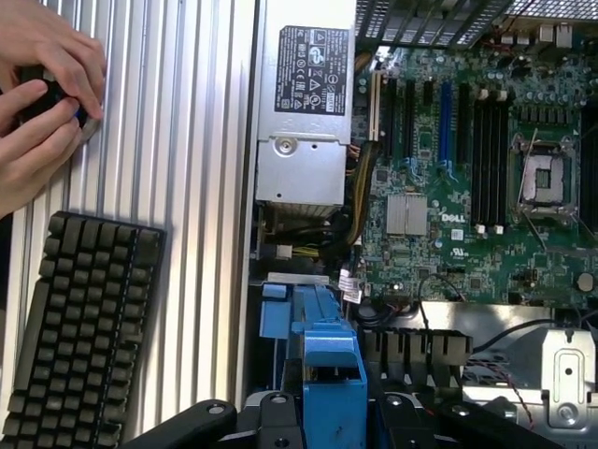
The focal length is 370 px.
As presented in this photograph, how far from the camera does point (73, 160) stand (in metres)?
0.420

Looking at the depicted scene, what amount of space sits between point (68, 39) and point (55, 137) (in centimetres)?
10.7

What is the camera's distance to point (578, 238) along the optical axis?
1.327 ft

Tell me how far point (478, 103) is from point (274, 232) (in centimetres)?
27.5

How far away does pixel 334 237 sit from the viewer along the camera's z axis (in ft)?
1.162

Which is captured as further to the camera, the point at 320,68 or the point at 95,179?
the point at 95,179

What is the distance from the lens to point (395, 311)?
393mm

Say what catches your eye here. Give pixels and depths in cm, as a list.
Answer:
- slatted table (196, 140): 42.7 cm
- keyboard (84, 337): 38.1 cm

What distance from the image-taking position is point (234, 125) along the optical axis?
429mm

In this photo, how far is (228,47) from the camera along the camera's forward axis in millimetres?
431

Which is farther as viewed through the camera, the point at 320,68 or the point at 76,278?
the point at 76,278

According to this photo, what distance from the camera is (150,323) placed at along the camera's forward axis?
0.408 meters

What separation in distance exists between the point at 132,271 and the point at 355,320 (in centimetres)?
24.3

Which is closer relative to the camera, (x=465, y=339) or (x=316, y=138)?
(x=316, y=138)

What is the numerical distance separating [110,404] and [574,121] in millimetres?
589

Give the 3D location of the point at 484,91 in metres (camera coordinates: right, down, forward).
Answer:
(0.200, -0.148, 0.392)

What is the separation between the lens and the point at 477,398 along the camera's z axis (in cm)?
31.8

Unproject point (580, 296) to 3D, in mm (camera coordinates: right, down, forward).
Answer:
(312, 74, 401)
